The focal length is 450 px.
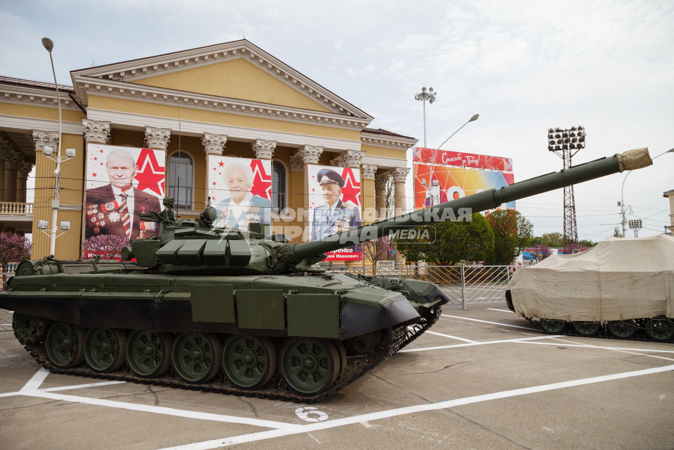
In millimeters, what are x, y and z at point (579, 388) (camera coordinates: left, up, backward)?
(-3487, -2351, -6457)

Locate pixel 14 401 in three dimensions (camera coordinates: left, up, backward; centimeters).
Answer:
(431, -236, -600)

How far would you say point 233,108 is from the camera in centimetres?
2775

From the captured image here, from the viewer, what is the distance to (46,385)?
688cm

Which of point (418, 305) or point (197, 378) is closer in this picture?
point (197, 378)

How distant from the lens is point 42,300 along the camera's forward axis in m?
7.73

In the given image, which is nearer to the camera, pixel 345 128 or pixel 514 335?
pixel 514 335

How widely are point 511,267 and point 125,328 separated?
61.0ft

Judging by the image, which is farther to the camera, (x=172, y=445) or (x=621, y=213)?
(x=621, y=213)

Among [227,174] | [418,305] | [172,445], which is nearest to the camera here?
[172,445]

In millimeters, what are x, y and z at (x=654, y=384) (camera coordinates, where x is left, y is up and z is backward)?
(-4670, -2347, -6602)

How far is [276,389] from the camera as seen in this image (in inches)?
247

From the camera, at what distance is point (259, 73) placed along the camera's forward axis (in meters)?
29.4

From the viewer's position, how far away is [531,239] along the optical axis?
7325 cm

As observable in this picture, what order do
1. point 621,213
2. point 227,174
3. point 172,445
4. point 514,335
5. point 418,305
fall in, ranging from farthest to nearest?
point 621,213
point 227,174
point 514,335
point 418,305
point 172,445

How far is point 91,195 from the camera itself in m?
22.4

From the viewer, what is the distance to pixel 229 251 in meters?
6.83

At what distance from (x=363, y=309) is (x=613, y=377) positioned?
4.45 metres

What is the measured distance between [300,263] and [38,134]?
970 inches

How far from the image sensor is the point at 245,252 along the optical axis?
6.79m

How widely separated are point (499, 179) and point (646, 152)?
41017 mm

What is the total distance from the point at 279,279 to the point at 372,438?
2570 mm

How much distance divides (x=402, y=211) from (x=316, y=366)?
28654 millimetres
